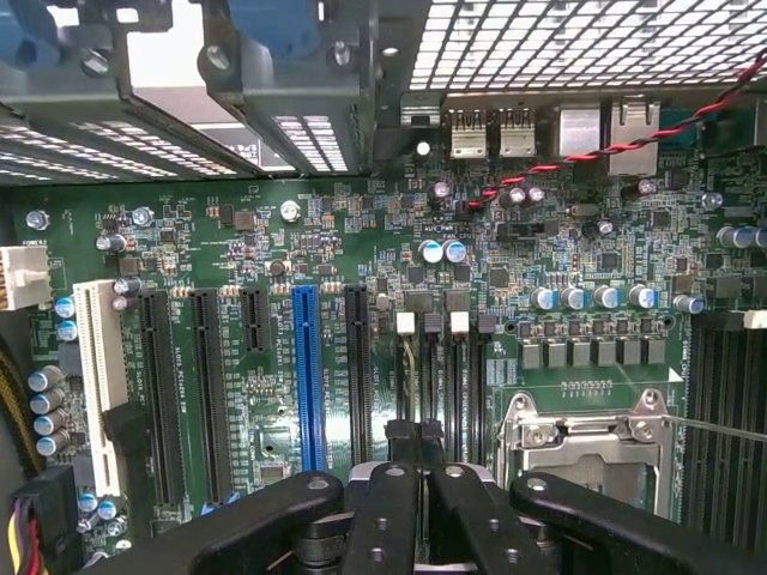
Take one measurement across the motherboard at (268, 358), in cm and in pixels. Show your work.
Real size ≈ 26.9 cm
Opposite edges: (42, 372), (689, 333)
Size in pixels = √((689 − 42)² + (372 − 333)²) = 648 px
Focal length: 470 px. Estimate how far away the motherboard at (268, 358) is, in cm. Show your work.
Depth = focal length × real size / size in pixels = 470 × 26.9 / 648 = 19.5 cm
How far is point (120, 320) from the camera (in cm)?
19.2
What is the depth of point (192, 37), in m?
0.08
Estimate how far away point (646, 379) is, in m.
0.20
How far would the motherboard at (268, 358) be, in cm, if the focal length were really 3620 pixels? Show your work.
Depth = focal length × real size / size in pixels = 3620 × 26.9 / 648 = 150.3 cm
